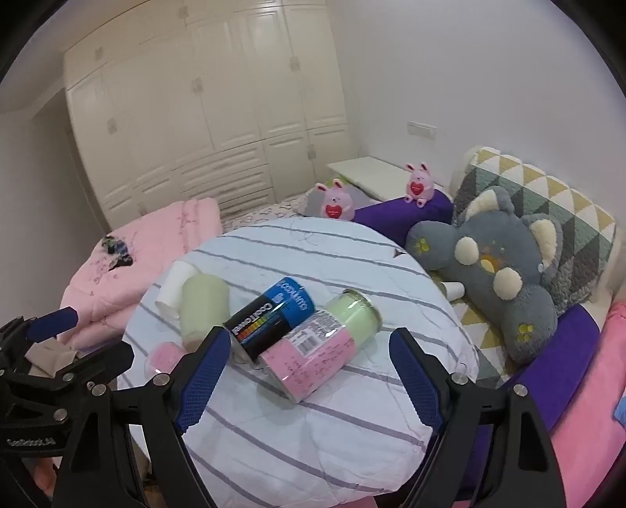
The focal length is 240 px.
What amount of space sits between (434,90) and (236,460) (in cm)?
151.6

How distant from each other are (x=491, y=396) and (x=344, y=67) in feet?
7.482

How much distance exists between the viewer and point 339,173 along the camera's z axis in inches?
62.19

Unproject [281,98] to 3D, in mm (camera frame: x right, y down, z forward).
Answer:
(-228, -1393, 1614)

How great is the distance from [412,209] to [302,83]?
1590 mm

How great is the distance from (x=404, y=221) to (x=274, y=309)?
0.697 metres

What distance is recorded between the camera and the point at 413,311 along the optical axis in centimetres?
29.3

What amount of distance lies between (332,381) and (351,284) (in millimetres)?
157

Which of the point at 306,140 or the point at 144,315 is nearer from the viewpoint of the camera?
the point at 144,315

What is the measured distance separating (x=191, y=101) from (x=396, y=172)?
1.657 m

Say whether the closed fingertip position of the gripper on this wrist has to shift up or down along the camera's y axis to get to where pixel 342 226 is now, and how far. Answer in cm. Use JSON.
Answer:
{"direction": "up", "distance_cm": 12.3}

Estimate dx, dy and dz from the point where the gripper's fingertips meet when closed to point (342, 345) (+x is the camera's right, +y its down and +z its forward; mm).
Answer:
(32, 41, 103)

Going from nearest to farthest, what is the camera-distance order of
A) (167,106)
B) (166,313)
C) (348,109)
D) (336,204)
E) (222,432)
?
(222,432) < (166,313) < (336,204) < (167,106) < (348,109)

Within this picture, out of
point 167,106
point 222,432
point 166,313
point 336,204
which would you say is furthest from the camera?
point 167,106

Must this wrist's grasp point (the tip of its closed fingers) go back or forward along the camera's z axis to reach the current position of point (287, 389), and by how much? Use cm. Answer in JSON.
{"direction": "forward", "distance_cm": 7.4}

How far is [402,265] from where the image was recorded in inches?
14.55

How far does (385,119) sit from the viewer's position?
55.28 inches

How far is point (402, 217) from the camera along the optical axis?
0.806 m

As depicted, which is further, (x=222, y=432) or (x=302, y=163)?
(x=302, y=163)

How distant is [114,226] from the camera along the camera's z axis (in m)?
1.703

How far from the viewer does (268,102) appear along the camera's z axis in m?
1.608

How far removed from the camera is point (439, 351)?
24.3 cm

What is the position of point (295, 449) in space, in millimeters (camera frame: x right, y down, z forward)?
(-13, 171, 181)

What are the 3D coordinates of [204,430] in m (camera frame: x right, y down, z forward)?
(-0.113, 0.175, 0.200)

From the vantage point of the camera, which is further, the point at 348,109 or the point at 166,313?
the point at 348,109

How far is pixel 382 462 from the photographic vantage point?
0.516ft

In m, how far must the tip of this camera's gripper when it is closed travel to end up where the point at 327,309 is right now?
0.114
